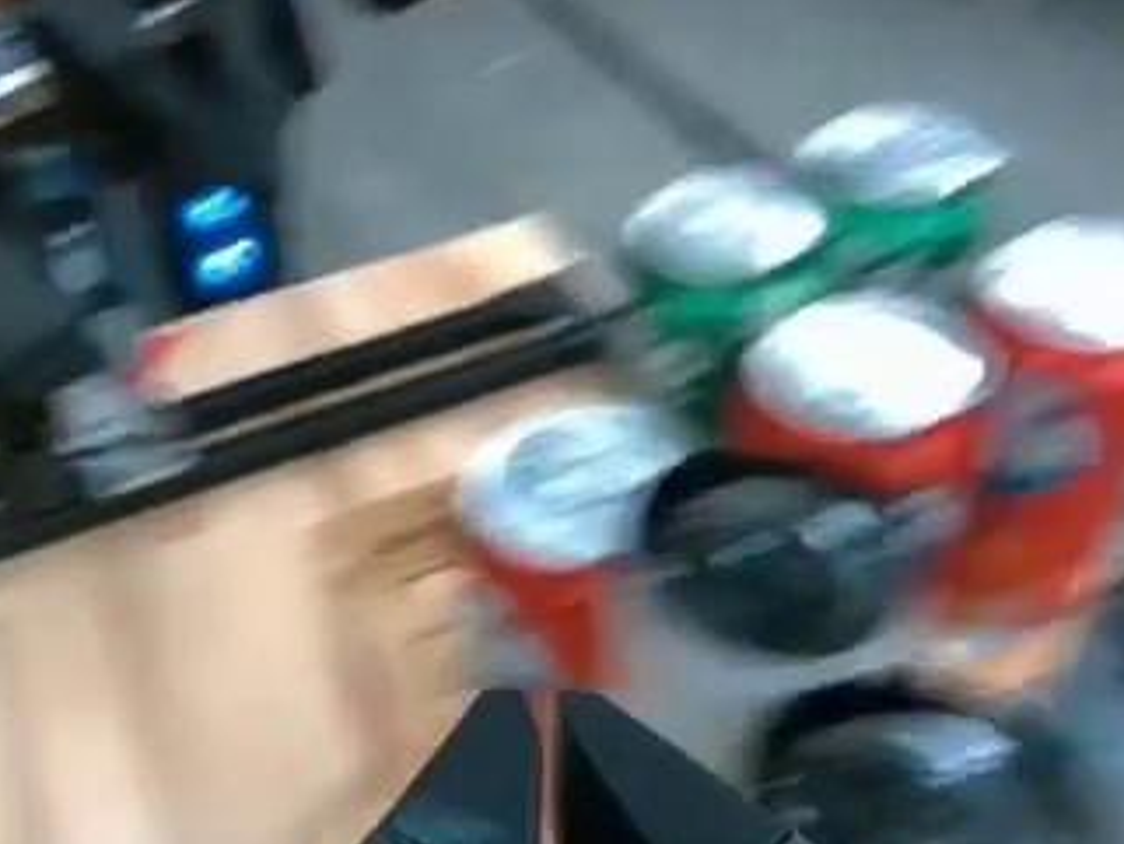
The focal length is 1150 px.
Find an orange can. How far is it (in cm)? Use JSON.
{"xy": [1087, 295], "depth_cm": 30.7}
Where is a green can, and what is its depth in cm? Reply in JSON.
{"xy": [730, 236], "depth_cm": 33.9}
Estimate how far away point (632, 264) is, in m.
0.348
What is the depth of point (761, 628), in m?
0.197
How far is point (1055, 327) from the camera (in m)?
0.302
